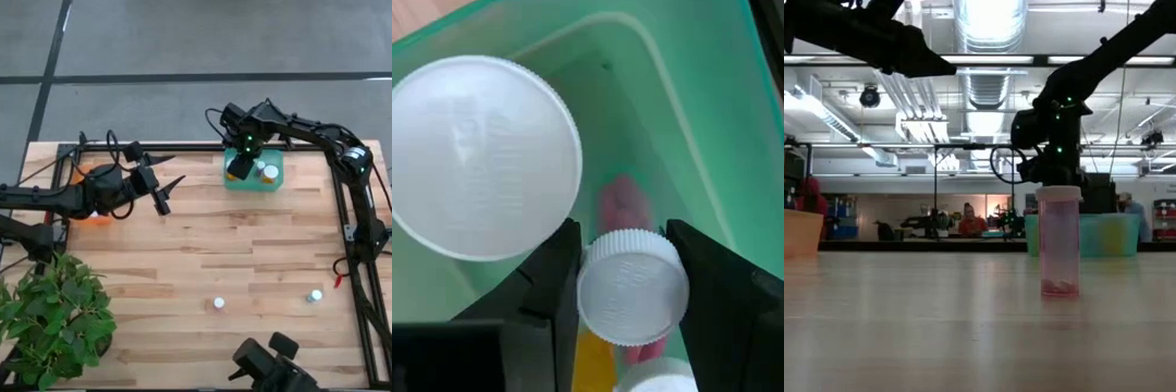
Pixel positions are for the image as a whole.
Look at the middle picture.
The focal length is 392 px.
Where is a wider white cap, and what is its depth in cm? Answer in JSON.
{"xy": [476, 157], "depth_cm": 8.1}
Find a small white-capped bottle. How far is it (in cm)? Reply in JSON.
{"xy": [632, 285], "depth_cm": 8.6}
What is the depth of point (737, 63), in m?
0.145
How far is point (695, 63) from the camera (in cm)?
14.4
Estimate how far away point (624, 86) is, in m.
0.145
